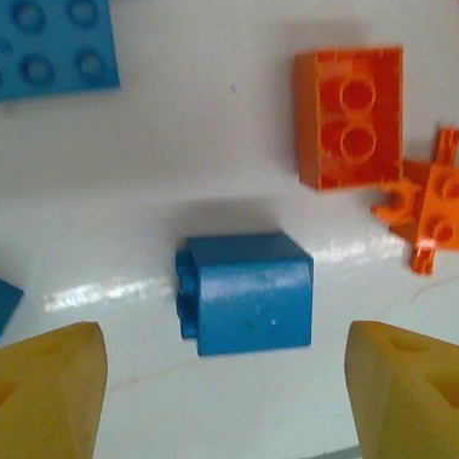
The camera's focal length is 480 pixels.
To line the blue lego seen at (245,299) up horizontally with the orange brick seen at (350,87) in the image, which way should it slide, right or left?
A. right
B. left

A.

If a crop box centered on the blue lego seen at (245,299) were slid until it was centered on the orange brick seen at (350,87), would it slide left or right?
A. left
B. right

B.

